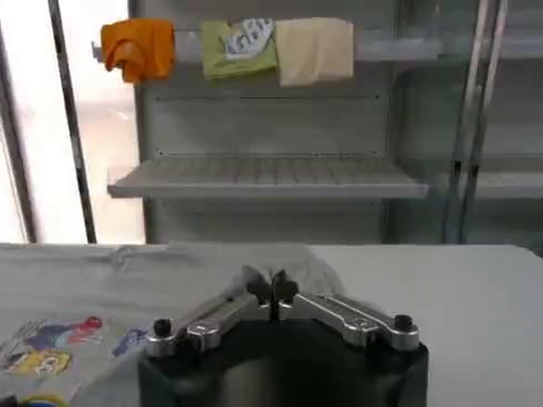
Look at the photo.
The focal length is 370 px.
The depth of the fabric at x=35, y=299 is 15 in.
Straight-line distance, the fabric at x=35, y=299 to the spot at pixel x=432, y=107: 48 in.
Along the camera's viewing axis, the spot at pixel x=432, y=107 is 48 in out.
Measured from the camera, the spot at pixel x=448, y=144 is 47 in away.
